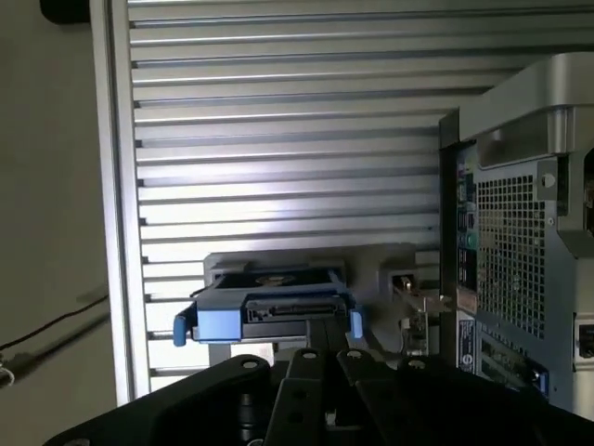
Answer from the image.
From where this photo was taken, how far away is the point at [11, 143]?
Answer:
approx. 1133 millimetres
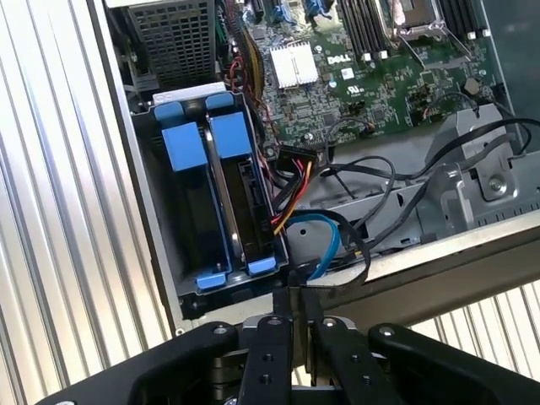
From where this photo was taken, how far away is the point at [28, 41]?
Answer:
approx. 345 millimetres
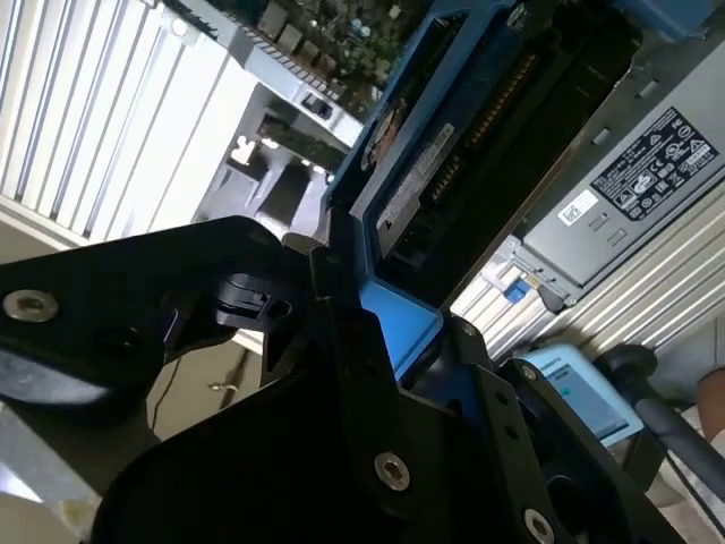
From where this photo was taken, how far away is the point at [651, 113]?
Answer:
approx. 279 millimetres
